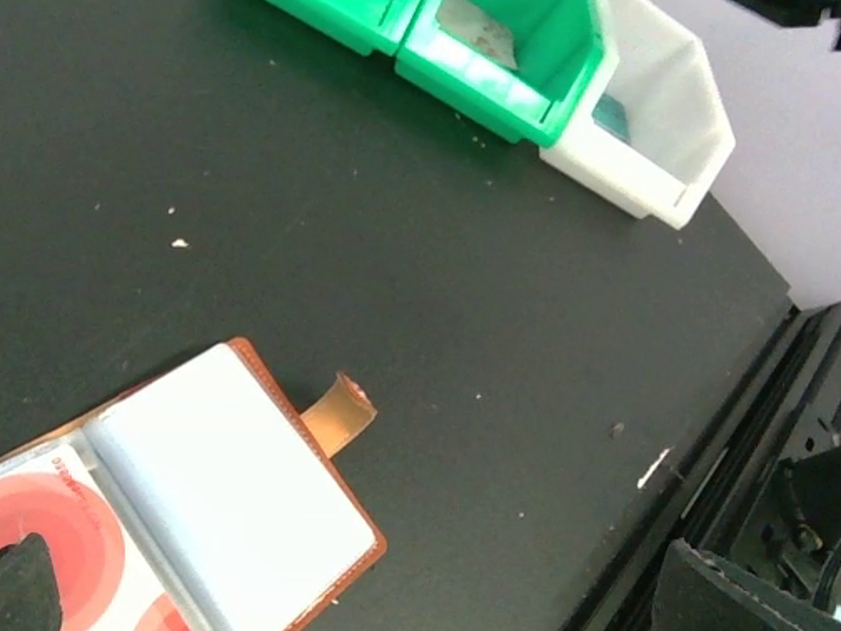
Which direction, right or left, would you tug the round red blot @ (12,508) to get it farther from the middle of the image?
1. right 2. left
2. left
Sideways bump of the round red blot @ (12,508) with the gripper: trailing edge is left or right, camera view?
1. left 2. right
2. right
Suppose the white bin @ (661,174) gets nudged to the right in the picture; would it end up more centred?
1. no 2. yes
1. no
